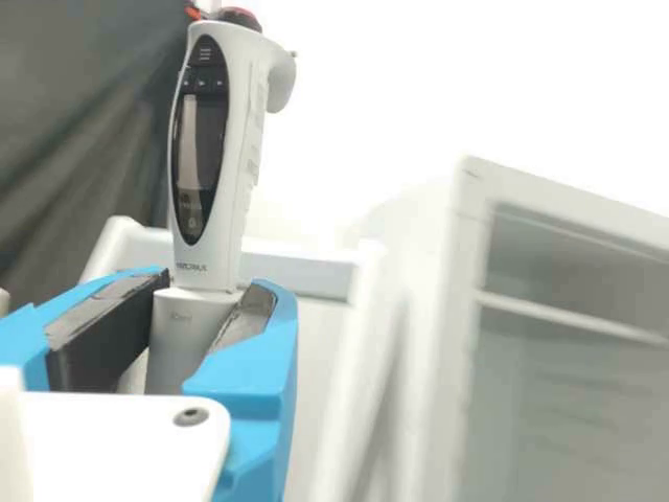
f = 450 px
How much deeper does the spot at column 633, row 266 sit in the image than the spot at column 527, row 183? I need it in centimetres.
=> 10.3
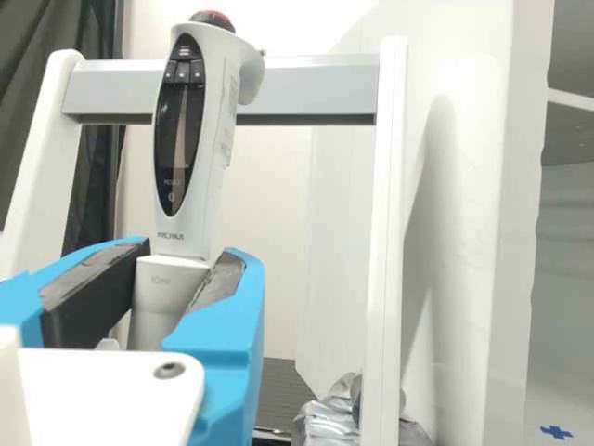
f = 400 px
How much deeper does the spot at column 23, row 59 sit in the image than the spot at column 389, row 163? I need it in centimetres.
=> 78.6
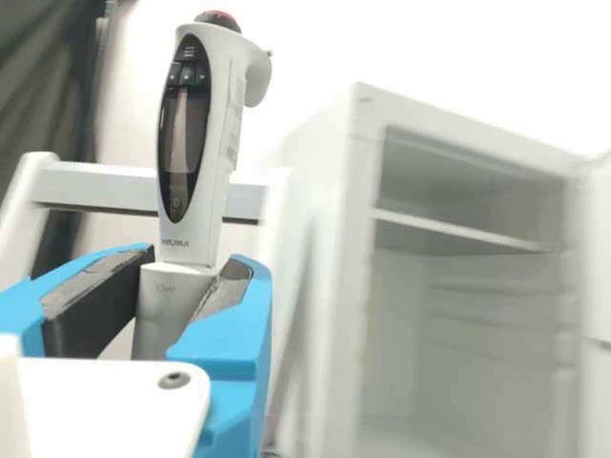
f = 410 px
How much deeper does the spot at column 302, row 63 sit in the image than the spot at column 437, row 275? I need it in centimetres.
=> 33.3
